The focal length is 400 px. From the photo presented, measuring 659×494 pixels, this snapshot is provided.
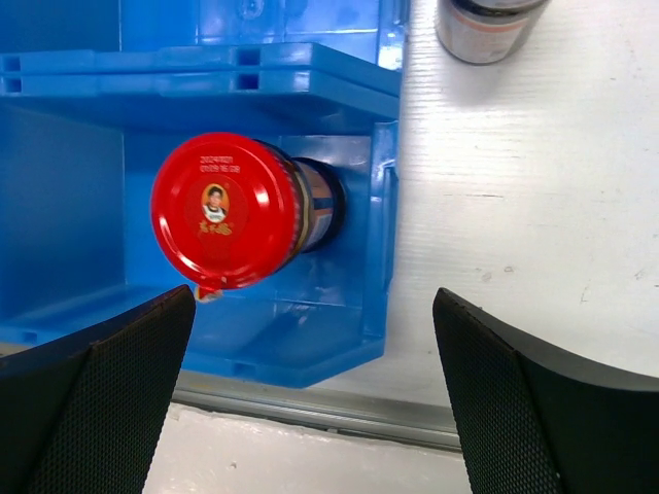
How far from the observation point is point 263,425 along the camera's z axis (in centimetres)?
32.8

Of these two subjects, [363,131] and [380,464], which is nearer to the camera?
[363,131]

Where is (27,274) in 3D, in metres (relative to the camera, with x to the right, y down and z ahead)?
(-0.192, 0.013, 0.253)

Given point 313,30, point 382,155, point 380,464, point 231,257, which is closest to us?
point 231,257

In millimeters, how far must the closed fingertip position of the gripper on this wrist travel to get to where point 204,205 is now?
60

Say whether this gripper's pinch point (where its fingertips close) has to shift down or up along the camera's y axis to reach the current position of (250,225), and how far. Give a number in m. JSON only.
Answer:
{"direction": "up", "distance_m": 0.028}

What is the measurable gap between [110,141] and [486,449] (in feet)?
1.071

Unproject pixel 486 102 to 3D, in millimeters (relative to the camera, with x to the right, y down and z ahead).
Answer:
(103, -99, 263)

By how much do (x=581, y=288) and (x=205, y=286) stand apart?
0.239 meters

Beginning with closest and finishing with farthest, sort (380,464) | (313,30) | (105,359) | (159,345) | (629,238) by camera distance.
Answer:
(105,359) → (159,345) → (629,238) → (313,30) → (380,464)

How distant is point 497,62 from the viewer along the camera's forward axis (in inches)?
10.15

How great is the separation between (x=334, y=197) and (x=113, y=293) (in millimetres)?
193

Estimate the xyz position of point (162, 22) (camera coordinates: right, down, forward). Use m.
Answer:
(-0.128, -0.176, 0.303)

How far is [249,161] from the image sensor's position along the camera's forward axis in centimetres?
15.9

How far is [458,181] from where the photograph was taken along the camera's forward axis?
0.273 meters

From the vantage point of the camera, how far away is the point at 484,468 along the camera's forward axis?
0.102 m

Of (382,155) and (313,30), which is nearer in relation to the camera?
(382,155)

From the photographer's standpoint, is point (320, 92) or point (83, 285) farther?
point (83, 285)

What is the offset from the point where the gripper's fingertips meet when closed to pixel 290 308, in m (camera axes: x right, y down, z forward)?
(-0.022, 0.024, 0.145)

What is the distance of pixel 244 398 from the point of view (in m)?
0.333

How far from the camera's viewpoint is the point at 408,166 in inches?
11.01

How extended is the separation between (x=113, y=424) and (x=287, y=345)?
13.4 centimetres

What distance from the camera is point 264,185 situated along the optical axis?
0.159 meters

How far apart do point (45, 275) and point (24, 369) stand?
234 millimetres

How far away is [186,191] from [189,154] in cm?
1.5

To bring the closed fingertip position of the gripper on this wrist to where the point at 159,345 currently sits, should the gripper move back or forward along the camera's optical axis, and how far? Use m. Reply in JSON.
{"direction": "back", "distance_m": 0.029}

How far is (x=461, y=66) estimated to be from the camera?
263mm
